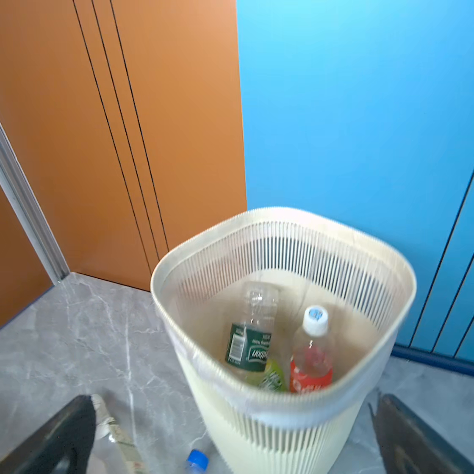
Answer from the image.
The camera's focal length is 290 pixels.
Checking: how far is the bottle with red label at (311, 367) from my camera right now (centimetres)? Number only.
39.1

